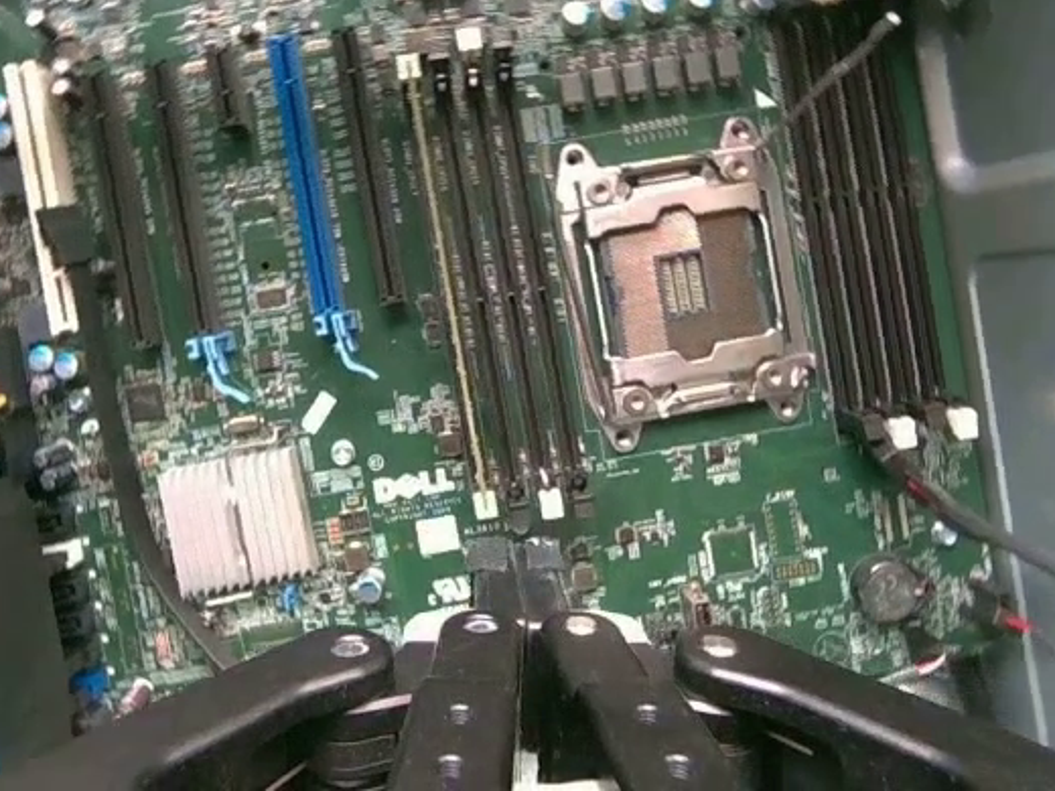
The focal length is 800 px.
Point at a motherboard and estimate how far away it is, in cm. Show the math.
Pixel: (498, 193)
Opposite edges: (29, 366), (936, 218)
Apparent size = sqrt((936 - 29)^2 + (366 - 218)^2) = 919 px
Actual size: about 30.4 cm
Distance = focal length * actual size / apparent size = 800 * 30.4 / 919 = 26.5 cm
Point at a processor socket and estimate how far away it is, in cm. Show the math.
Pixel: (676, 244)
Opposite edges: (660, 159), (704, 409)
Apparent size = sqrt((704 - 660)^2 + (409 - 159)^2) = 254 px
Actual size: about 8.3 cm
Distance = focal length * actual size / apparent size = 800 * 8.3 / 254 = 26.1 cm
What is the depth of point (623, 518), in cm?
26.6
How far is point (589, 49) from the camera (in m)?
0.26
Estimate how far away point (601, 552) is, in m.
0.27
